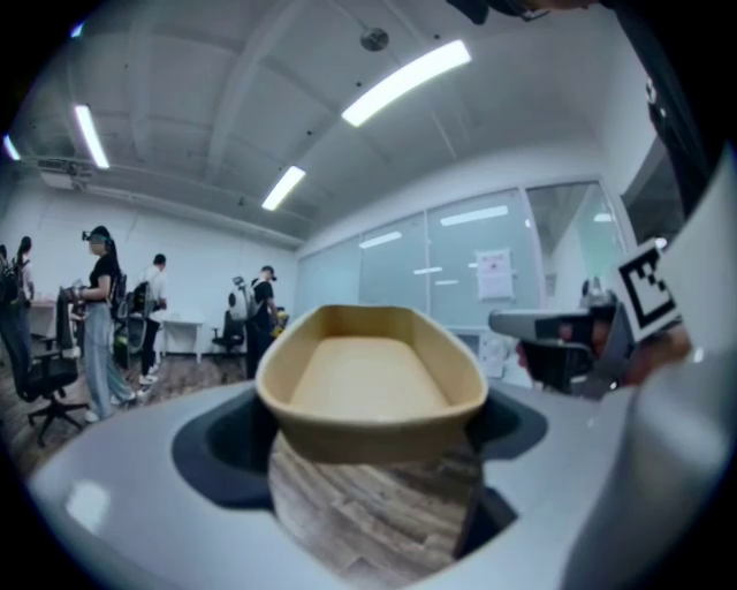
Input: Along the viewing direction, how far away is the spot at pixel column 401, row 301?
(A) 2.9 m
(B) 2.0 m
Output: (B)
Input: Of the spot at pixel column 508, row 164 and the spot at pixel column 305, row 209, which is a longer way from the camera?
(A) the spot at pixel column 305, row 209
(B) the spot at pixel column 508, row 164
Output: (A)
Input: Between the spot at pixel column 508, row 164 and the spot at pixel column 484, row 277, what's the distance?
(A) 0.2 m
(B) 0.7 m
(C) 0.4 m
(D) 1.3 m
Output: (D)
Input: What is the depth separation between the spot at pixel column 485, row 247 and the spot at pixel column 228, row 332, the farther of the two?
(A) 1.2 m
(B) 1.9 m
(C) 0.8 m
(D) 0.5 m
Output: (A)
